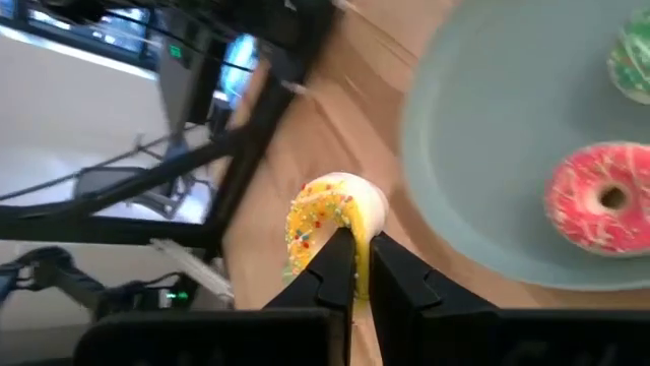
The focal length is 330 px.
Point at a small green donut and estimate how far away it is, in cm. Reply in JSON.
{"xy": [628, 61], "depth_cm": 13.8}
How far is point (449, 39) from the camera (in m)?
0.223
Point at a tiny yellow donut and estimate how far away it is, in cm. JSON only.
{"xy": [339, 201], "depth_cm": 10.6}
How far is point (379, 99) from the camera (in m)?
0.294
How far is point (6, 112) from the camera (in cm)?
231.8
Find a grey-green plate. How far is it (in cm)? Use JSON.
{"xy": [515, 100], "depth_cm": 19.1}
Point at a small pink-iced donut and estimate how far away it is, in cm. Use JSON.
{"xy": [596, 197], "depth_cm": 13.9}
